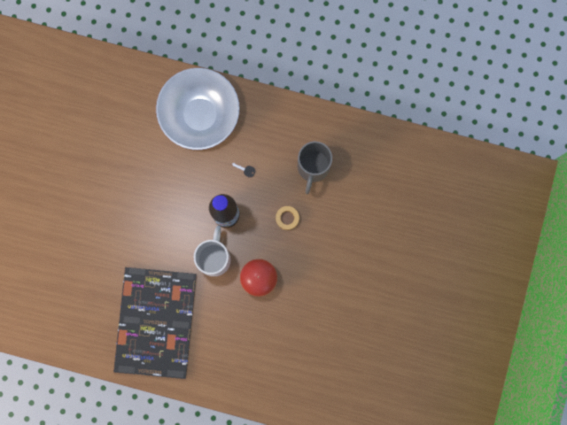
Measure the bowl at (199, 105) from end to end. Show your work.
True size ≈ 18.2 cm
Edge pixels: (168, 137), (226, 79)
Apparent size = √((226 − 168)² + (137 − 79)²) = 82 px
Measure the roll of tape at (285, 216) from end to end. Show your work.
True size ≈ 5.1 cm
Edge pixels: (279, 209), (295, 226)
Apparent size = √((295 − 279)² + (226 − 209)²) = 23 px
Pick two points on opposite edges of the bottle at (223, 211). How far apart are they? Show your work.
True size ≈ 5.8 cm
Edge pixels: (211, 217), (236, 205)
Apparent size = √((236 − 211)² + (217 − 205)²) = 28 px
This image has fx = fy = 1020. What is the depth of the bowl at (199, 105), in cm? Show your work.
Distance = focal length × true size / apparent size = 1020 × 18.2 / 82 = 226.4 cm
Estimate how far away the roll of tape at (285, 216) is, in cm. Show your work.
Distance = focal length × true size / apparent size = 1020 × 5.1 / 23 = 226.2 cm
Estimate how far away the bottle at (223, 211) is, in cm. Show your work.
Distance = focal length × true size / apparent size = 1020 × 5.8 / 28 = 211.3 cm
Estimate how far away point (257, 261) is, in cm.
221.4
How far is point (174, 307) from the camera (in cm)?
225.1
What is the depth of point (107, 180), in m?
2.295
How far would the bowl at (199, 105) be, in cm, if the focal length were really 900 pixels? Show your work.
Distance = focal length × true size / apparent size = 900 × 18.2 / 82 = 199.8 cm
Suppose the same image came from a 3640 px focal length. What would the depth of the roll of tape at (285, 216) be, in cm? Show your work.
Distance = focal length × true size / apparent size = 3640 × 5.1 / 23 = 807.1 cm
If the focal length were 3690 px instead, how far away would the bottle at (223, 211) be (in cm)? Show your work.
Distance = focal length × true size / apparent size = 3690 × 5.8 / 28 = 764.4 cm
